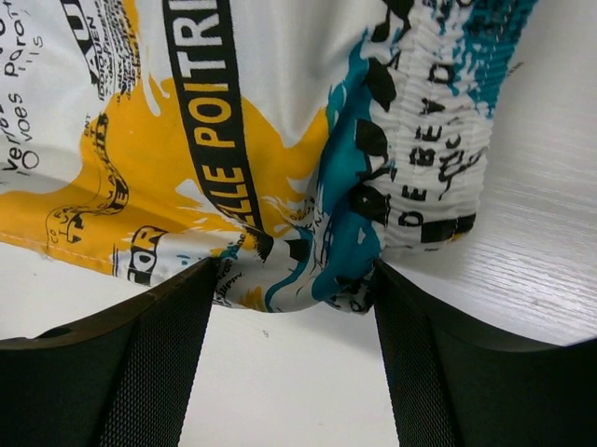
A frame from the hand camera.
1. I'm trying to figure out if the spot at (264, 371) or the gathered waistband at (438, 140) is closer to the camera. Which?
The gathered waistband at (438, 140)
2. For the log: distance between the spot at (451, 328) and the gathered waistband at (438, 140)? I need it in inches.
2.0 in
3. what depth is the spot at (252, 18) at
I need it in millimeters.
96 mm
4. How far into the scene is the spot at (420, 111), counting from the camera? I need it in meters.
0.101 m
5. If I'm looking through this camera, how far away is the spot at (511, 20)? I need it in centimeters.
8.9 cm
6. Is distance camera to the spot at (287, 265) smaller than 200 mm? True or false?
True
